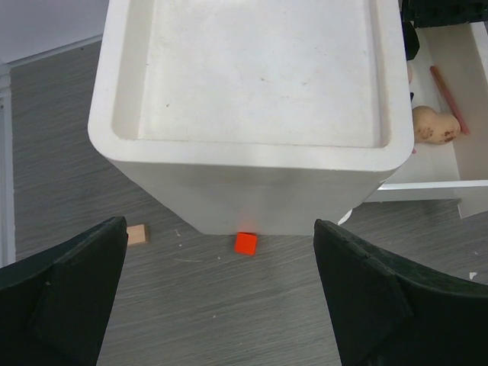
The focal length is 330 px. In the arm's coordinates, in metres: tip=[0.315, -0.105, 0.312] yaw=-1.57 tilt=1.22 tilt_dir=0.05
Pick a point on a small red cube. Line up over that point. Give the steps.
Small red cube: pixel (245, 239)
Spot straight below the gripper: (252, 276)
Gap right in the image: about -0.005 m
Gap up in the image: about 0.043 m
Image right, in the arm's axes = (cos(yaw), sin(yaw)) = (cos(-1.57), sin(-1.57)) = (0.001, -1.000)
Image up, in the arm's axes = (-sin(yaw), cos(yaw)) = (1.000, 0.001)
Move = gap right * image right + gap up * image up = -0.005 * (0.001, -1.000) + 0.043 * (1.000, 0.001) = (0.043, 0.005) m
Target = tip + move = (0.315, -0.105) + (0.043, 0.005) = (0.358, -0.100) m
Length of the move = sqrt(0.043^2 + 0.005^2) = 0.043 m
Lined up to begin with (within 0.02 m)? 0.043 >= 0.02, so no
